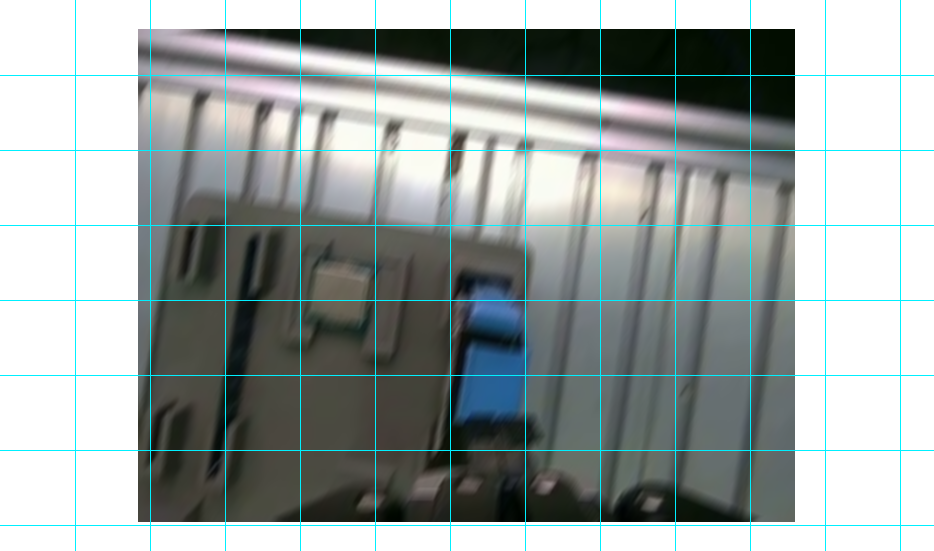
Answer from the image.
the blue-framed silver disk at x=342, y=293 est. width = 0.035 metres
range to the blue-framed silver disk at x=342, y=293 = 0.340 metres
